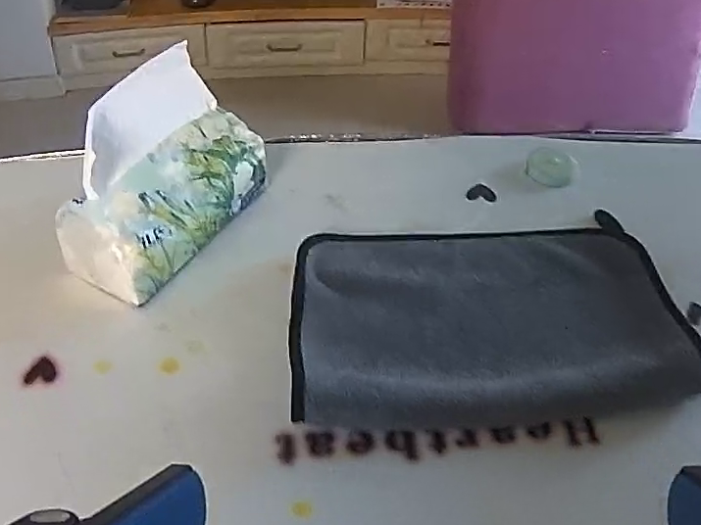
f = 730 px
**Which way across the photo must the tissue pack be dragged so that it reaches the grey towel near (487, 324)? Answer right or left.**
Right.

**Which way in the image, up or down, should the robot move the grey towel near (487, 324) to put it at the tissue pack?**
Up.

